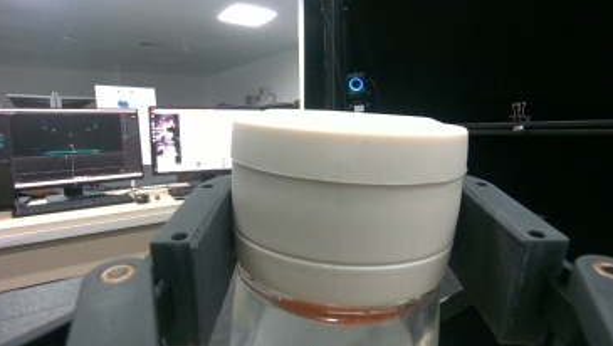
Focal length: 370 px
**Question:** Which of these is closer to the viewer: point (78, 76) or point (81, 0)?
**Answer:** point (81, 0)

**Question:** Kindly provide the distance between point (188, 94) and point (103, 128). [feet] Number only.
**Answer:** 13.4

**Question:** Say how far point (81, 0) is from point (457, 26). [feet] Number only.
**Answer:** 11.8

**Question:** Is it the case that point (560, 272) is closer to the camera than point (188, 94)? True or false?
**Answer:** true

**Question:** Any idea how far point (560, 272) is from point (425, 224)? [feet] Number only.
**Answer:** 0.1

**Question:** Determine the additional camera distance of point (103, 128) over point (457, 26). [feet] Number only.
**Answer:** 1.9

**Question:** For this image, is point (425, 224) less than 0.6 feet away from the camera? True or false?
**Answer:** true

